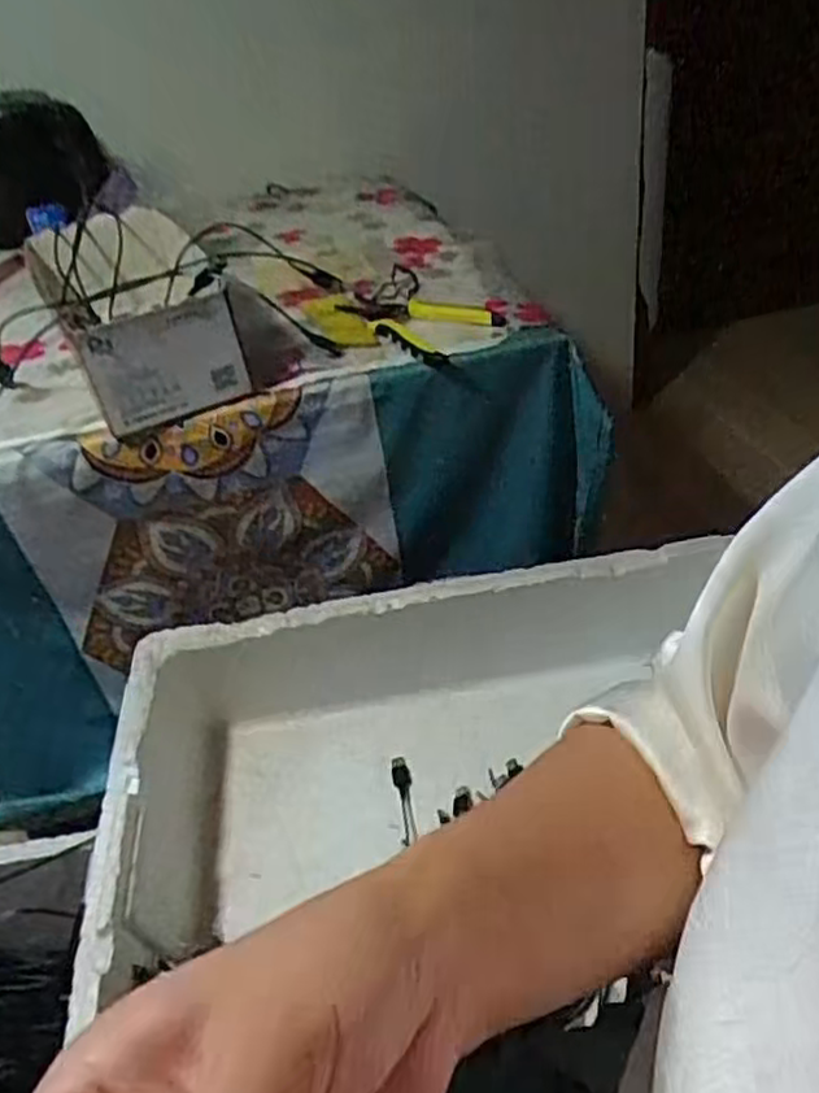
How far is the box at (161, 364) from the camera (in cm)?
70.7
